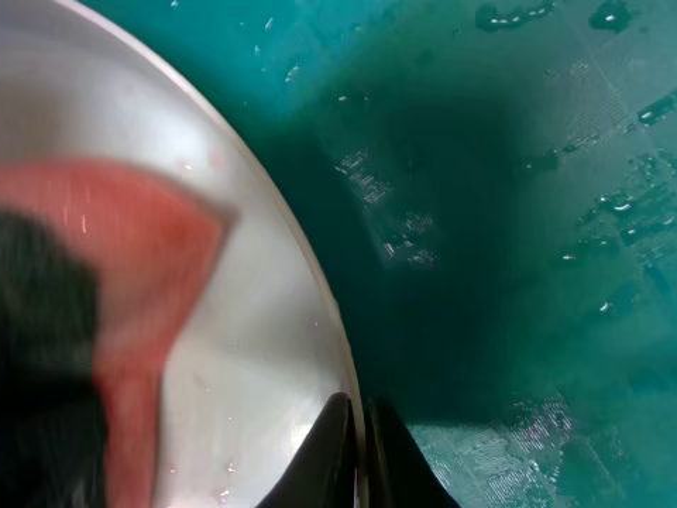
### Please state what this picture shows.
The picture shows part of a wet, whitish round dish with a red and black object on it, resting over a green surface dotted with water.

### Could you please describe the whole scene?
A pale, rounded dish with a thin rim occupies the left side of the view, and a blurry red and black item lies over it. The surface beneath is teal green, with droplets and wet patches scattered across it. Dark, pointed gripper tips meet at the dish's rim near the bottom of the image.

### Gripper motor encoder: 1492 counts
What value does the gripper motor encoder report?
The gripper motor encoder reports 1492 counts.

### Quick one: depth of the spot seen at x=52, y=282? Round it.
The range from the camera to the spot seen at x=52, y=282 is 0.11 meters.

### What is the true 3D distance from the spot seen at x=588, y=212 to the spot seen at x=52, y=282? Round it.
The spot seen at x=588, y=212 and the spot seen at x=52, y=282 are 0.11 meters apart.

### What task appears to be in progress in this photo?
Possibly washing or wiping a dish

